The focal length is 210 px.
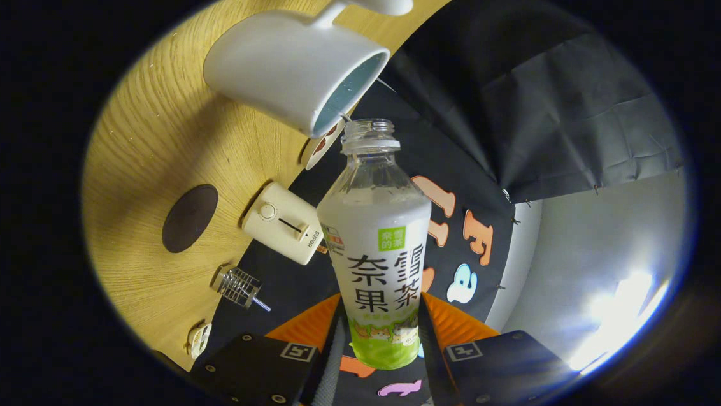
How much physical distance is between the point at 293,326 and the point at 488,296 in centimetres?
131.9

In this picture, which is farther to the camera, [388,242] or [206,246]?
[206,246]

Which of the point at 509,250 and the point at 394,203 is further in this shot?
the point at 509,250

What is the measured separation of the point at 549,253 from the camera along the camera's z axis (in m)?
1.803

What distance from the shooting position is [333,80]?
0.220 ft

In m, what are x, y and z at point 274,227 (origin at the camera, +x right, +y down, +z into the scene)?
(-0.148, 0.046, 0.335)

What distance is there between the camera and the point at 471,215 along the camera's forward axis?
3.345ft

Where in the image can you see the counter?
(162,135)

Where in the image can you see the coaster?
(190, 218)

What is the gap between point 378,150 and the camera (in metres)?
0.091

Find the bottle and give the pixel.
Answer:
[378, 250]

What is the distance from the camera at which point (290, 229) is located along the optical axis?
0.349 m

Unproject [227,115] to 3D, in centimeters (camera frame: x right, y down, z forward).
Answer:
(-11.6, -8.5, 13.5)

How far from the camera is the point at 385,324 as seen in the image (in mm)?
101

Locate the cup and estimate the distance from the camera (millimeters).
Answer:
[292,68], 67 millimeters

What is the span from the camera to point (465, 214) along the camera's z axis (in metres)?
0.991

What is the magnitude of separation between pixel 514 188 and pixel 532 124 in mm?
656

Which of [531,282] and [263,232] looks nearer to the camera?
[263,232]

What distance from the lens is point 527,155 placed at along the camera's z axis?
3.095 ft

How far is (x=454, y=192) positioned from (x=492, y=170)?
484mm

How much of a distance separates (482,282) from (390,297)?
118.2cm
